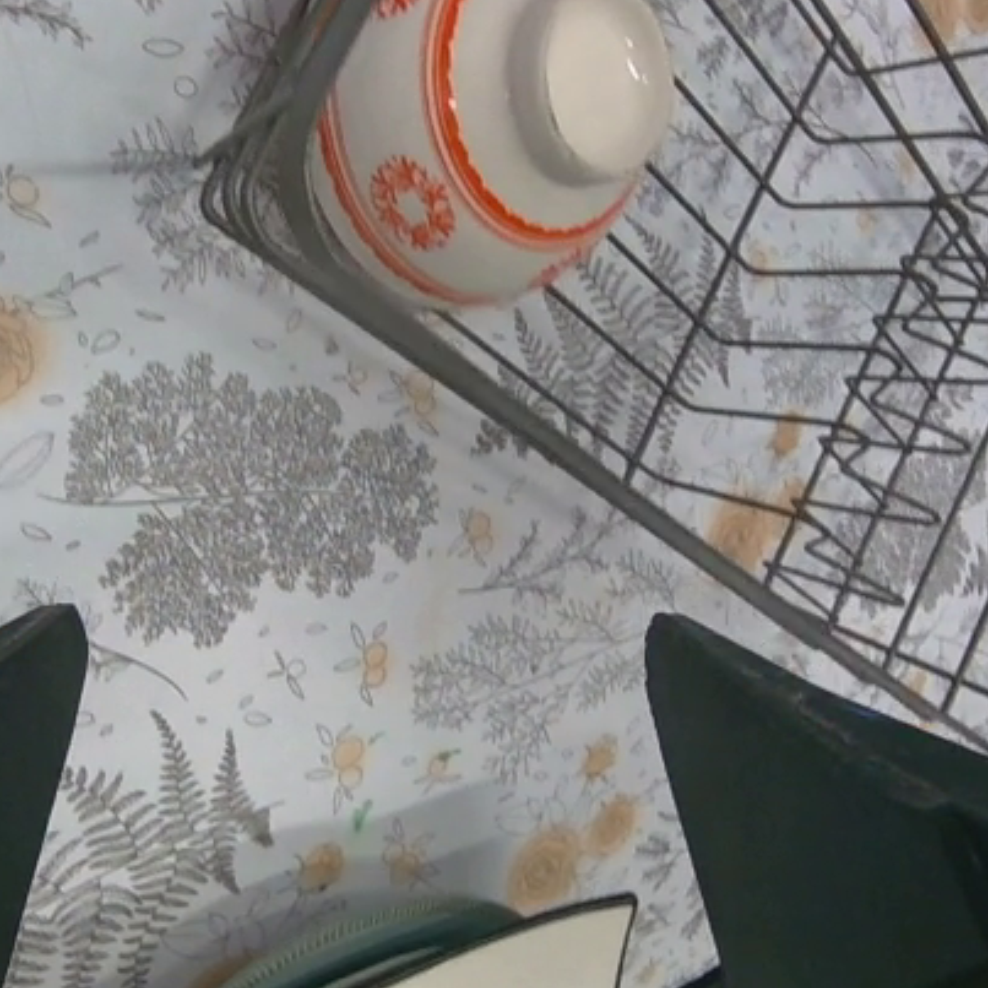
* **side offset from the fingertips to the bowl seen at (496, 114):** 3 cm to the right
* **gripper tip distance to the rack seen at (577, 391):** 24 cm
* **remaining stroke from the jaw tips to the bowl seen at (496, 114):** 14 cm
